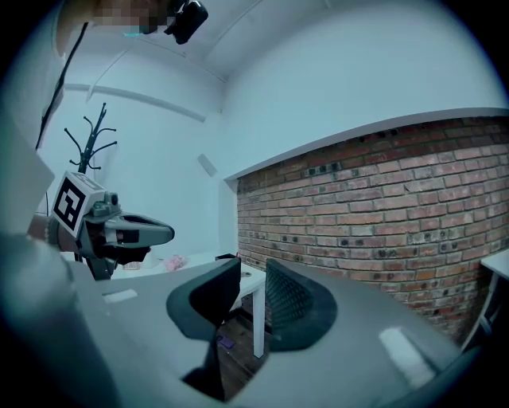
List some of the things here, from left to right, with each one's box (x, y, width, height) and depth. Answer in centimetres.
- white table: [112, 256, 154, 102]; 50.2 cm
- pink crumpled cloth: [164, 255, 24, 17]; 56.4 cm

